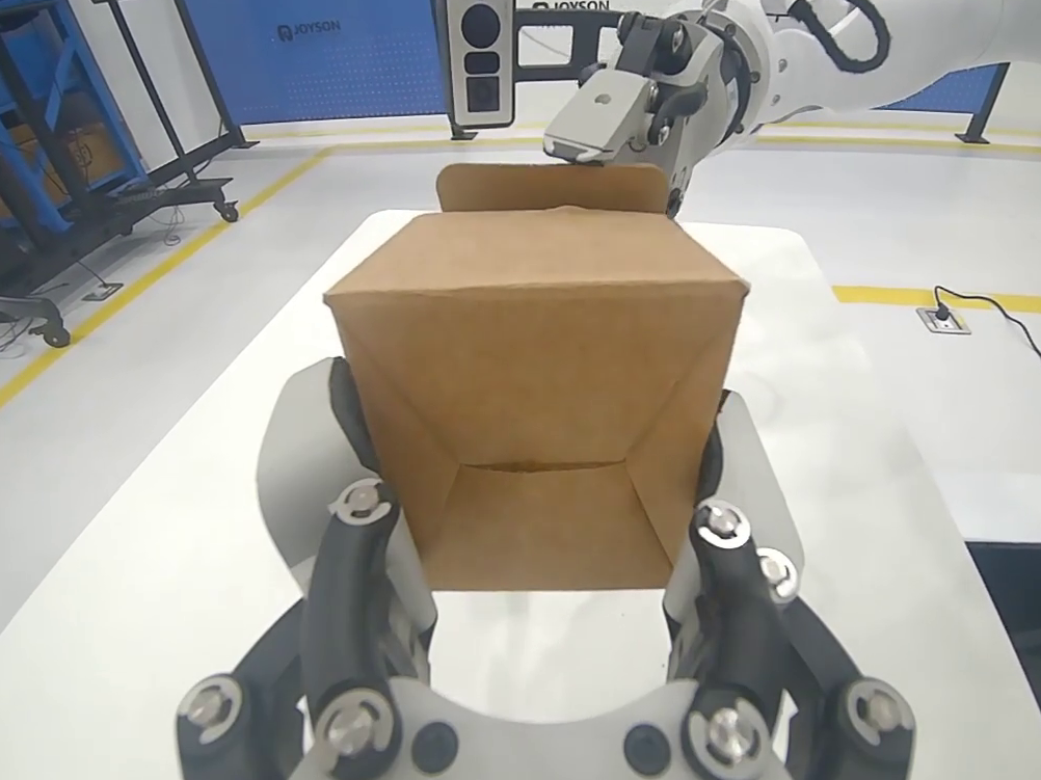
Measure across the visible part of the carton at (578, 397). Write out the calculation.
True size: about 7.7 cm
Edge pixels: (362, 400), (719, 396)
Size in the image = sqrt((719 - 362)^2 + (400 - 396)^2) = 357 px
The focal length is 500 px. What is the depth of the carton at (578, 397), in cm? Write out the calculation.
Depth = focal length * true size / size in the image = 500 * 7.7 / 357 = 10.8 cm
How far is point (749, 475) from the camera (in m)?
0.10
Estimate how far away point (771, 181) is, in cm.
230.1
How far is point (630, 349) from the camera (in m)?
0.10
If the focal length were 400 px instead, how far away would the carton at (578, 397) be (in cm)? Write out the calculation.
Depth = focal length * true size / size in the image = 400 * 7.7 / 357 = 8.6 cm
